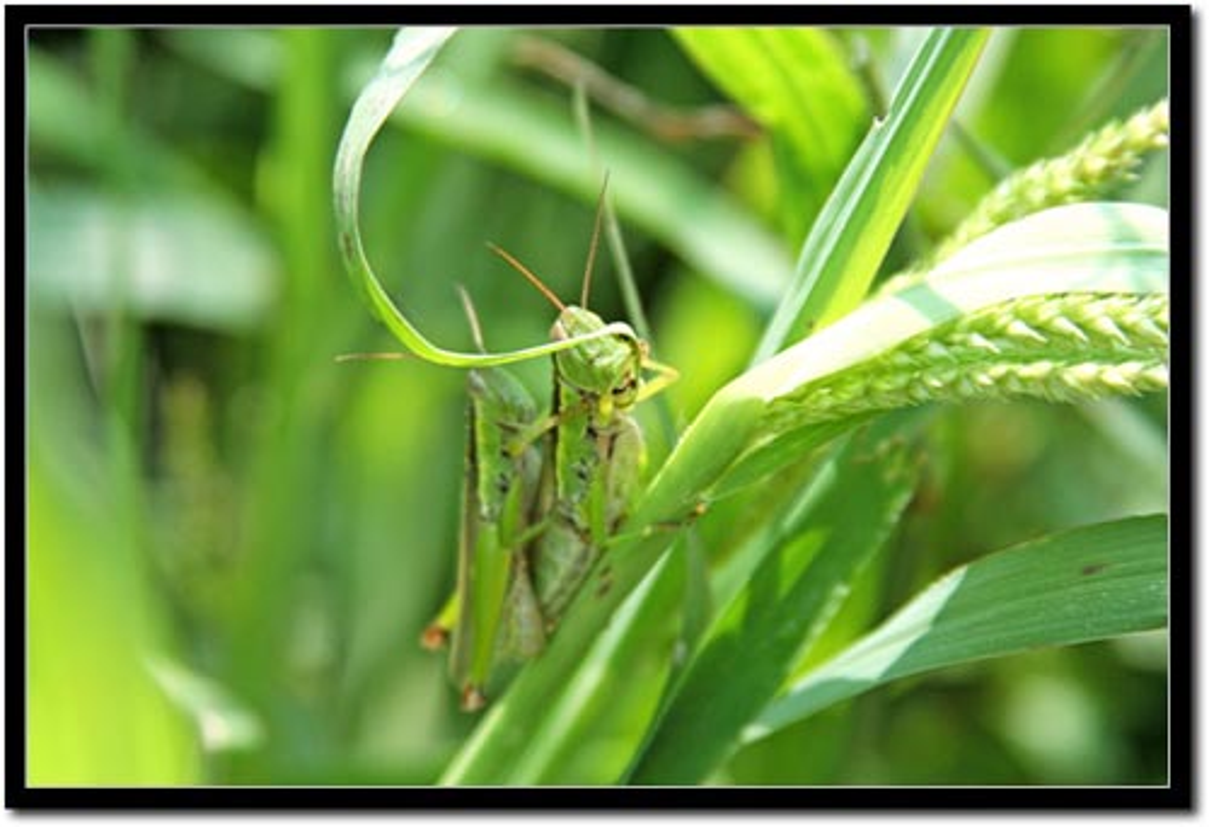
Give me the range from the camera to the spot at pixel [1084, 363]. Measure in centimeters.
16.0 centimeters
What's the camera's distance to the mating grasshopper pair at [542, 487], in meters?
0.196 meters
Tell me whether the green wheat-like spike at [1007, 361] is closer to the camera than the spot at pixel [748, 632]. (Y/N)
Y
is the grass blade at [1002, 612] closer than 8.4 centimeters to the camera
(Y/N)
N
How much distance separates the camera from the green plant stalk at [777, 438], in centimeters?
17.7 centimeters
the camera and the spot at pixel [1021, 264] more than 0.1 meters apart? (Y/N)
Y
